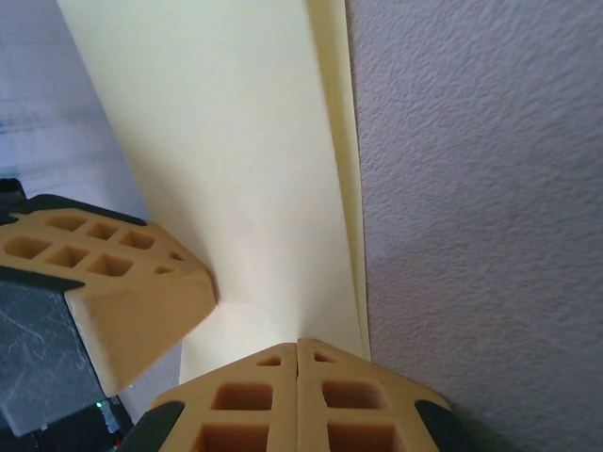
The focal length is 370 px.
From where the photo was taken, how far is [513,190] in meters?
0.05

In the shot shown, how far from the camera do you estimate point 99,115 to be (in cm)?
16.1

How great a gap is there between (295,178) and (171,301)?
0.202ft

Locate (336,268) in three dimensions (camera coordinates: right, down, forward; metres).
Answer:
(0.008, 0.009, 0.075)

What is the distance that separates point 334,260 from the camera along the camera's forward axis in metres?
0.07

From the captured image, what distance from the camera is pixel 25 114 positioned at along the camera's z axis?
0.31m

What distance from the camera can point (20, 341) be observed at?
97 mm

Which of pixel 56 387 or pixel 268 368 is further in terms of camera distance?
pixel 56 387

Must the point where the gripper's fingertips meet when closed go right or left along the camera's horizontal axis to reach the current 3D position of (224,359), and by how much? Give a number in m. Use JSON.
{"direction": "left", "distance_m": 0.028}

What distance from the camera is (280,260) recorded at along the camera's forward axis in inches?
3.51

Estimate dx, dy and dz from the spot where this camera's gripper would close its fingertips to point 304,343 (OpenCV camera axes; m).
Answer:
(0.001, -0.006, -0.006)

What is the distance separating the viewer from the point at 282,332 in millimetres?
99

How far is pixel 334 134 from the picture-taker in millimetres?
64

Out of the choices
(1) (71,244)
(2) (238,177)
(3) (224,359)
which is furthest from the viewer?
(3) (224,359)

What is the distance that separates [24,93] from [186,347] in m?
0.25

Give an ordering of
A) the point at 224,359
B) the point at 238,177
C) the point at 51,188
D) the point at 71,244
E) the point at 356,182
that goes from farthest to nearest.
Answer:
the point at 51,188, the point at 224,359, the point at 71,244, the point at 238,177, the point at 356,182

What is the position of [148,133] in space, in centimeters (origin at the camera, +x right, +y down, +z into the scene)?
(-5.0, -3.0, 12.2)

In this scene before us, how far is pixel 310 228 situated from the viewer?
0.252 ft

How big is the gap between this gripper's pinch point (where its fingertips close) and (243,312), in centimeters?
2.6

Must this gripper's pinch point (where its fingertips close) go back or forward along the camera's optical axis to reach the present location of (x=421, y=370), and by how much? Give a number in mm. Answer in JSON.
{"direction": "back", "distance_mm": 28}

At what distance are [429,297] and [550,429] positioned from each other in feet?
0.08

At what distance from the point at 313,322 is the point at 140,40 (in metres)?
0.09

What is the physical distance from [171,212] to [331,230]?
0.08m

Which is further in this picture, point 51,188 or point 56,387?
point 51,188

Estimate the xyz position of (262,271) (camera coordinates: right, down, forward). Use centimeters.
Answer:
(-1.0, 1.2, 9.7)

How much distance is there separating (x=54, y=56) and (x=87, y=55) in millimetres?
68

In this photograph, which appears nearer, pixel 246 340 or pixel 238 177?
pixel 238 177
